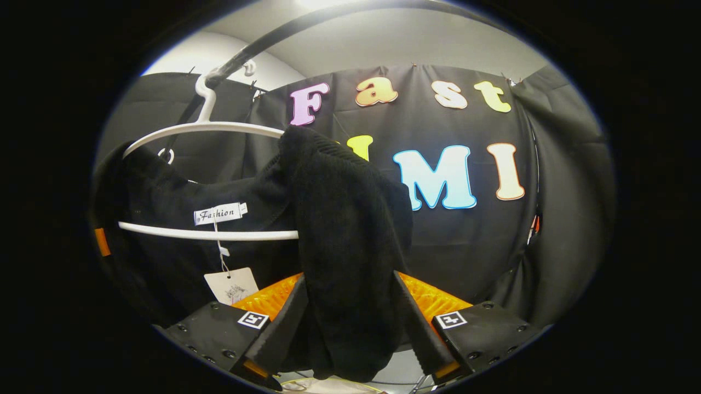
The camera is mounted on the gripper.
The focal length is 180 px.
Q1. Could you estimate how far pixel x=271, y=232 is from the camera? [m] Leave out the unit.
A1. 0.120

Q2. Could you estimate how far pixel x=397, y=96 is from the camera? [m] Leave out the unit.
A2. 0.731

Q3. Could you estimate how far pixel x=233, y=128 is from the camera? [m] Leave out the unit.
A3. 0.102

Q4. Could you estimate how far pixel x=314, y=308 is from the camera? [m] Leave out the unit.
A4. 0.120

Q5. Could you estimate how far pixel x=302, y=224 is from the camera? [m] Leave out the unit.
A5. 0.123

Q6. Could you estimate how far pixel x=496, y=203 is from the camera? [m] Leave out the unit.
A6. 0.577

